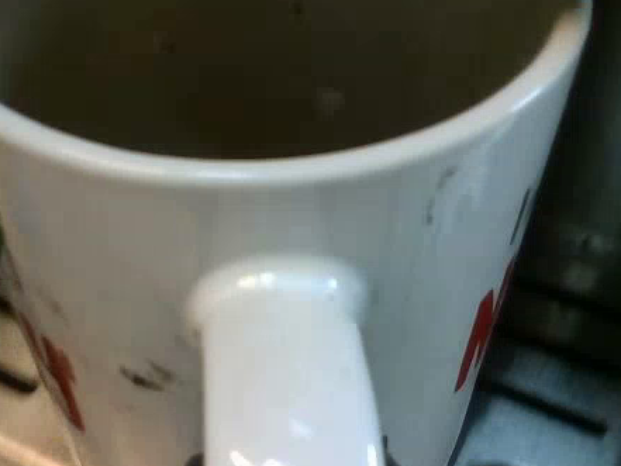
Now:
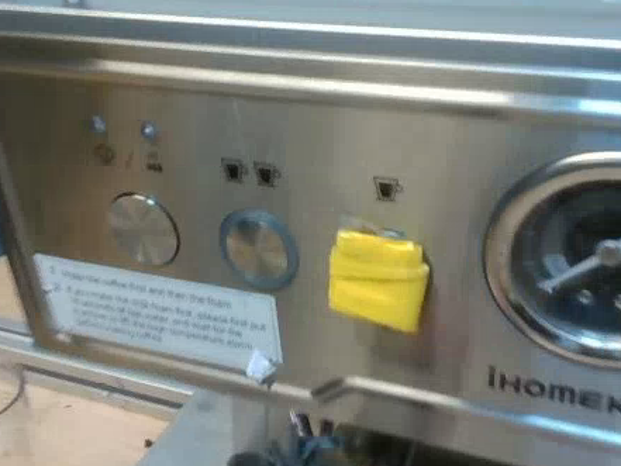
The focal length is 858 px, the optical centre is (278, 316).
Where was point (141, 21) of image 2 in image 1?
out of view
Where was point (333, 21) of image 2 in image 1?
out of view
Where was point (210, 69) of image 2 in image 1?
out of view
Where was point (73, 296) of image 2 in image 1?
out of view
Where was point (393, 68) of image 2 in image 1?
out of view
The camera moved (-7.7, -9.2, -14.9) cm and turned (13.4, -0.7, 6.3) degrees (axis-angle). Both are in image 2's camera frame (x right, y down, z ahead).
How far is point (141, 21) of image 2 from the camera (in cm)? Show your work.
Match in image 1: out of view, so can't triangulate
Estimated depth ≈ 18.6 cm
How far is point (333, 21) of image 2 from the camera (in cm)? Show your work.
Match in image 1: out of view, so can't triangulate
Estimated depth ≈ 17.4 cm
